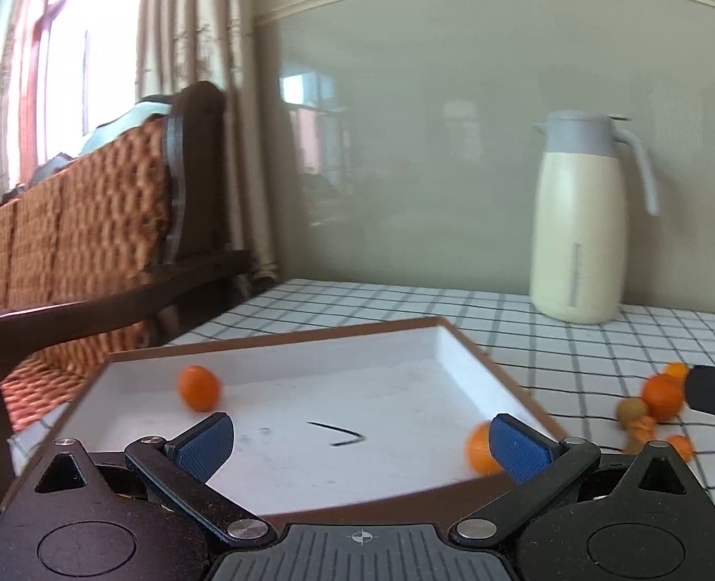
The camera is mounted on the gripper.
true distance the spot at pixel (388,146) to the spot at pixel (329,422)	493mm
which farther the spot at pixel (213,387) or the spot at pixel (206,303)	The spot at pixel (206,303)
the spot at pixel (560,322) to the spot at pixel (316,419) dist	344mm
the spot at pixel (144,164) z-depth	621mm
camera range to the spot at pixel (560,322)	457mm
